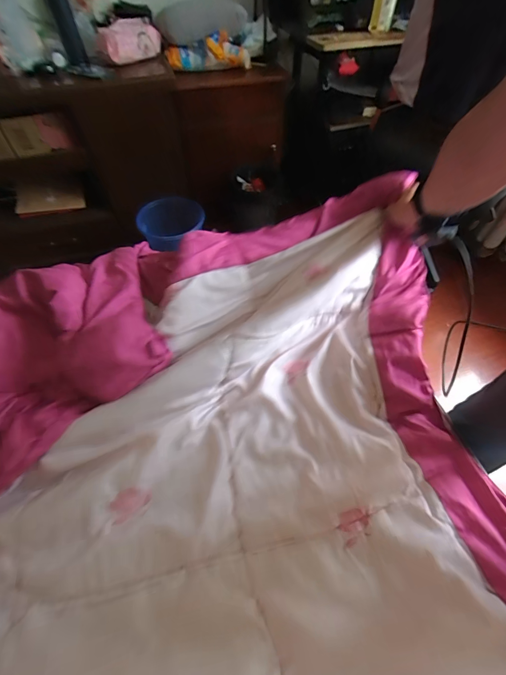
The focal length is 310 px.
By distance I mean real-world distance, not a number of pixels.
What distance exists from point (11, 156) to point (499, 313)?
2.08m

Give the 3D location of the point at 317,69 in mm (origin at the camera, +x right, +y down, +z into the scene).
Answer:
(248, -1029, 1175)

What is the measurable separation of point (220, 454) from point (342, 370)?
26.7cm

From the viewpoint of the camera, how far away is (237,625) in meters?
0.40

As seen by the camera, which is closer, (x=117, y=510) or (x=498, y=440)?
(x=117, y=510)

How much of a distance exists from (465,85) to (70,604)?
1.44 metres

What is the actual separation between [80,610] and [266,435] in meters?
0.34

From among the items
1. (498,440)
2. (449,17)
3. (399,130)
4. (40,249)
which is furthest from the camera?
(40,249)

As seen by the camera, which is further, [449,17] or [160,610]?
[449,17]

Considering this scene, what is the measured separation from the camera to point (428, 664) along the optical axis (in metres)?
0.37

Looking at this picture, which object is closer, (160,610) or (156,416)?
(160,610)

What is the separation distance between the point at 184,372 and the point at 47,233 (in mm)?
1172

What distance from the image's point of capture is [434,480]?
50.9cm

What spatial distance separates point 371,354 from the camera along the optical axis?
1.841 ft

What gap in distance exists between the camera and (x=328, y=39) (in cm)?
100.8

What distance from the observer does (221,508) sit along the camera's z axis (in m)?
0.47

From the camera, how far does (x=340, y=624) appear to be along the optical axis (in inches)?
15.63

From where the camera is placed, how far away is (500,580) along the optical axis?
1.397ft

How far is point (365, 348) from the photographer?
1.871 feet

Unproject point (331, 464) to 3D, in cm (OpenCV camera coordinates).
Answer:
(13.0, 21.2, 51.0)

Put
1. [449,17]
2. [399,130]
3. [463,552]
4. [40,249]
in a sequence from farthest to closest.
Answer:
[40,249]
[399,130]
[449,17]
[463,552]

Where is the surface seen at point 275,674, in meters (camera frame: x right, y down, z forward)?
(0.028, 0.413, 0.375)

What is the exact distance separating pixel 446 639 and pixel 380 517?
0.14 meters
